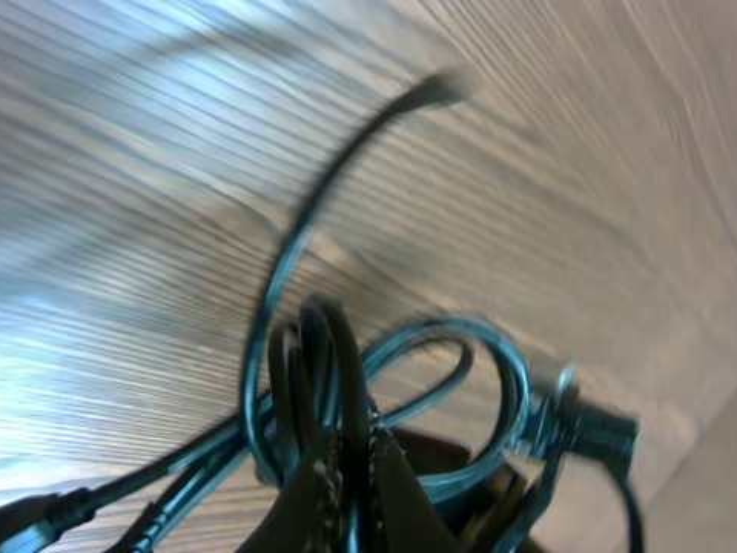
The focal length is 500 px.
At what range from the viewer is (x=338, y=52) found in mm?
230

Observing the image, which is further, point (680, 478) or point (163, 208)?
point (680, 478)

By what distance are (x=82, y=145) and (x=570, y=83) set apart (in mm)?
280

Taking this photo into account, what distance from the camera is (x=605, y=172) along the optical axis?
0.38 meters

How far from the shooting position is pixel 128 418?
25.7 cm

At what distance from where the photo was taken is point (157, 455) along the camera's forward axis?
0.28m

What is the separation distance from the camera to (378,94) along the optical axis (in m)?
0.25

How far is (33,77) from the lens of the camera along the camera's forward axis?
17.5 cm

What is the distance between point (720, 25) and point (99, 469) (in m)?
0.51

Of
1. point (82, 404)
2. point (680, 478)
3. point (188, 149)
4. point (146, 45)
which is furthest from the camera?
point (680, 478)

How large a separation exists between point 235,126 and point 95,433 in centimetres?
17.0

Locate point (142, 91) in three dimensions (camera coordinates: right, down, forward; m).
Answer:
(-0.089, -0.073, 0.195)

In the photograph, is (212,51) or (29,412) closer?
(212,51)

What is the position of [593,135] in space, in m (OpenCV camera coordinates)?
(0.158, -0.099, 0.352)

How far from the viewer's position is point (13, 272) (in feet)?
0.66

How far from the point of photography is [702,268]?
1.796 feet

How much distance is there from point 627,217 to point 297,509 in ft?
1.42
